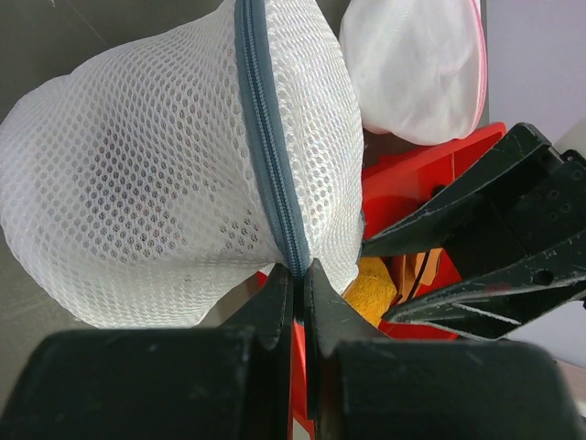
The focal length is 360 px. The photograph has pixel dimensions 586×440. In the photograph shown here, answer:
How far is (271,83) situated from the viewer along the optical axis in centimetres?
11.5

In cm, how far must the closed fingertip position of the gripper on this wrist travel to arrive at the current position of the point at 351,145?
5.8

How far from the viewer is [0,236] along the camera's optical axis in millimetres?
232

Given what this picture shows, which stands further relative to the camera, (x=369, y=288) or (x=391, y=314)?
(x=369, y=288)

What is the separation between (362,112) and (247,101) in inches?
11.63

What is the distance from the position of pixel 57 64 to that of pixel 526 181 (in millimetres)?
311

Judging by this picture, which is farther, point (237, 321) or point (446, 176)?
point (446, 176)

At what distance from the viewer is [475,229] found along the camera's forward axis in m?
0.239

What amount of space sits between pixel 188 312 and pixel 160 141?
8.0 cm

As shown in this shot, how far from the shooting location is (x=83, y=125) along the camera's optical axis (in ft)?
0.496

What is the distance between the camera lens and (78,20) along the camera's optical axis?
0.242 metres

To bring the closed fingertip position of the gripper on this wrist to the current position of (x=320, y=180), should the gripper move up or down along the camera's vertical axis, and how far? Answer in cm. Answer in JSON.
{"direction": "up", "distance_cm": 3.5}

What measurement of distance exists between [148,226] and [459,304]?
16.6 centimetres

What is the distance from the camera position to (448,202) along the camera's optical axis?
0.715 ft

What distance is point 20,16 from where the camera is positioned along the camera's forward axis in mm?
223

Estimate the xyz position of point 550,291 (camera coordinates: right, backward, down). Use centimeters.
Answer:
(13.7, -19.1, 3.8)

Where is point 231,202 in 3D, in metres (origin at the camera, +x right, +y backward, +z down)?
(-0.025, -0.134, -0.007)

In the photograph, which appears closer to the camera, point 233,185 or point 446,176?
point 233,185

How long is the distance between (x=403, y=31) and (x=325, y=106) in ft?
0.887

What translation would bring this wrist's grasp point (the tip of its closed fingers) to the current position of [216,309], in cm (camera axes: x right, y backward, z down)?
(-8.0, -19.8, 6.7)

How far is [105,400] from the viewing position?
1.20 inches

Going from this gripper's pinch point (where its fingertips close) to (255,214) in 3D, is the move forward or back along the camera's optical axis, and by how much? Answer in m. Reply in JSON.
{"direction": "back", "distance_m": 0.021}

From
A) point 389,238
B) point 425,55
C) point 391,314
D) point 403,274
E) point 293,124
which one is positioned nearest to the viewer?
point 293,124

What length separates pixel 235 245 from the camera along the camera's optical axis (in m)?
0.136

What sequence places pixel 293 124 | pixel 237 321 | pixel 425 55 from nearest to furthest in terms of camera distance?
1. pixel 237 321
2. pixel 293 124
3. pixel 425 55

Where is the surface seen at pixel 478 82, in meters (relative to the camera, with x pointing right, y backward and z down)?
(0.183, -0.359, -0.140)

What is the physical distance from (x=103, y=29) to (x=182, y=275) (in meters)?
0.207
